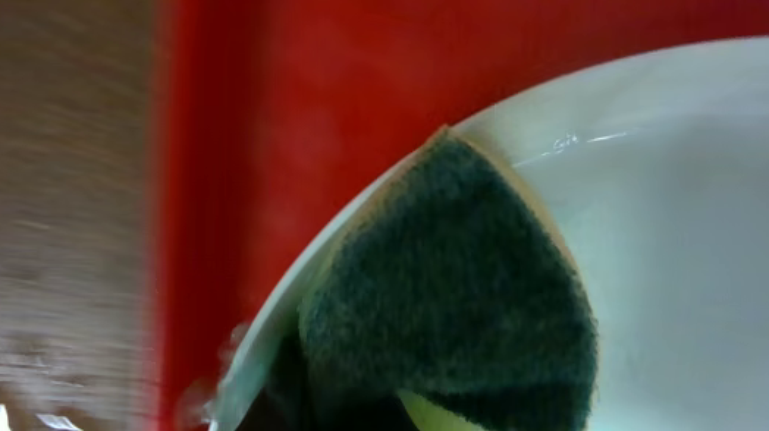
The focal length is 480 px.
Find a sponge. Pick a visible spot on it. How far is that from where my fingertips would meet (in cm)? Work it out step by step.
Where the fingertips would meet: pixel (325, 351), depth ≈ 9.5 cm
Sponge: pixel (445, 320), depth ≈ 9.4 cm
Forward = object depth - fingertip depth = 9.4 - 9.5 = -0.1 cm
Right of the fingertips ≈ 2.4 cm
Down from the fingertips ≈ -0.7 cm
Distance = √(forward² + right² + down²) = √((-0.1)² + 2.4² + (-0.7)²) = 2.5 cm
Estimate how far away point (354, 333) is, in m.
0.088
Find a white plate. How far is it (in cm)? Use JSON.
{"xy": [650, 142], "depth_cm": 9.6}
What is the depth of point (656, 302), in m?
0.098
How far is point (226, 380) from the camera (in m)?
0.111
